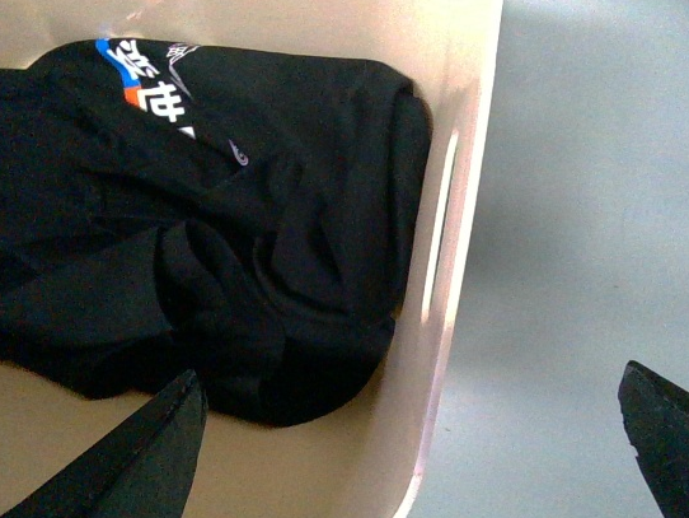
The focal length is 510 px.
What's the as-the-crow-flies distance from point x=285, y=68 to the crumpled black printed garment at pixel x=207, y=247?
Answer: 0.125 meters
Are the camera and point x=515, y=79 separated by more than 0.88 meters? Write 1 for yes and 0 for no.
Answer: 0
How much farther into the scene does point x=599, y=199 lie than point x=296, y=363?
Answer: 0.060 meters
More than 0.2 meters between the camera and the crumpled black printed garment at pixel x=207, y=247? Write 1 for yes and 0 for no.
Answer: 1
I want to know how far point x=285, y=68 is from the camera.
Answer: 0.322 meters
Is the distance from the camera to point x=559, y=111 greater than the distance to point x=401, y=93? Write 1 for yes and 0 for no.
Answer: 1
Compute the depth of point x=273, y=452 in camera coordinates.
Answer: 0.269 meters
